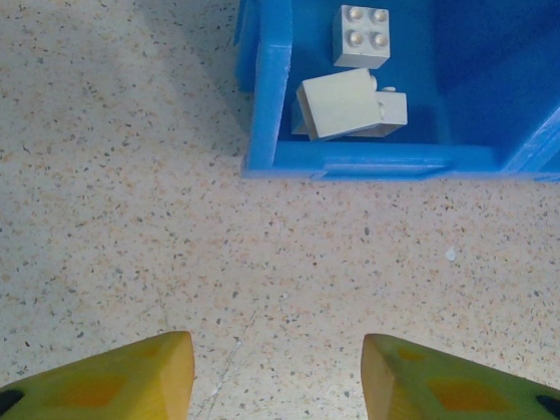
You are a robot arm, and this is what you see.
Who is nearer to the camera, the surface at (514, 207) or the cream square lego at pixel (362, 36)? That's the cream square lego at pixel (362, 36).
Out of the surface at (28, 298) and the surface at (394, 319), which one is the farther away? It would be the surface at (394, 319).
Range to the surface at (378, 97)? About 0.228 metres.
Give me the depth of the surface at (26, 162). About 0.222 metres.
